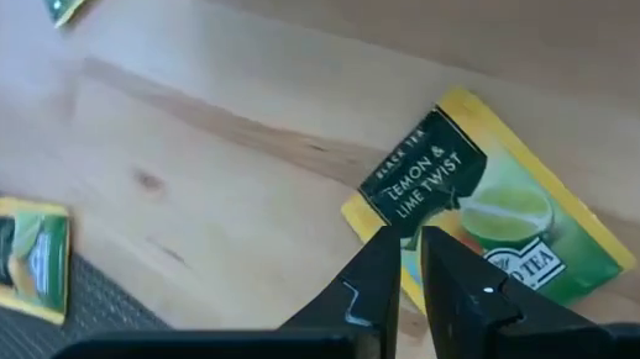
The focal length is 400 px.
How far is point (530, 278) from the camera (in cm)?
12.9
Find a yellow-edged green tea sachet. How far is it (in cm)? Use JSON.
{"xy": [27, 225], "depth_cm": 23.9}
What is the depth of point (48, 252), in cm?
22.8
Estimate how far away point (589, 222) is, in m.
0.123
